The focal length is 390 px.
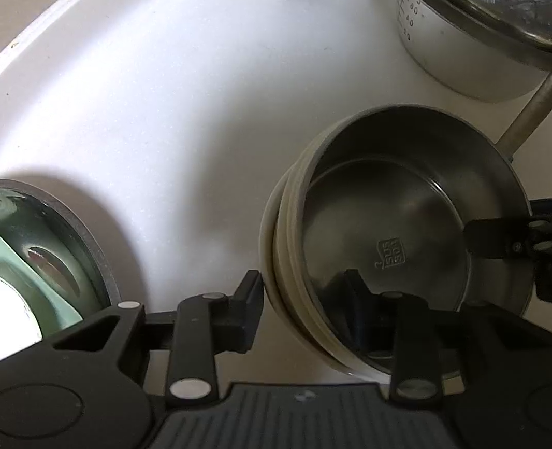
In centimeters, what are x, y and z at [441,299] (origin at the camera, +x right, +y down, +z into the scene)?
(8.0, 3.8, 17.4)

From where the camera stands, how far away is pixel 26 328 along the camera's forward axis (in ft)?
0.61

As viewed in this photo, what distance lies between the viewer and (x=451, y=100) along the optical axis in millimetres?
290

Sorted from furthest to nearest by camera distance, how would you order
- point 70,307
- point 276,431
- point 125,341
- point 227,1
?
point 227,1 > point 70,307 > point 125,341 > point 276,431

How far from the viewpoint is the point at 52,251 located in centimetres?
19.9

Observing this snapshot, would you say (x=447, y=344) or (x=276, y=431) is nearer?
(x=276, y=431)

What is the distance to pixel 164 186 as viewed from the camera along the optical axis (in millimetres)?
246

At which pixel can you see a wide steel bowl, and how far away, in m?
(29, 219), 0.198 m

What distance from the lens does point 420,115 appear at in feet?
0.49

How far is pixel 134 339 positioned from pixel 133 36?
0.997 feet

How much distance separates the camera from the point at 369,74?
295 mm

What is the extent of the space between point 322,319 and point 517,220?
0.298 ft

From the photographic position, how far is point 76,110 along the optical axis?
26.6 cm

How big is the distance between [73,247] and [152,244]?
0.168 feet

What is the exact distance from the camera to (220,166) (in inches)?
10.01

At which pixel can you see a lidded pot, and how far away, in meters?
(479,11), 0.206 meters

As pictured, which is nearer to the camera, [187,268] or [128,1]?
[187,268]

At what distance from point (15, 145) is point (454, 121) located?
0.30m

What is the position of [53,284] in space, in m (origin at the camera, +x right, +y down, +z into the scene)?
(-0.131, 0.038, 0.199)
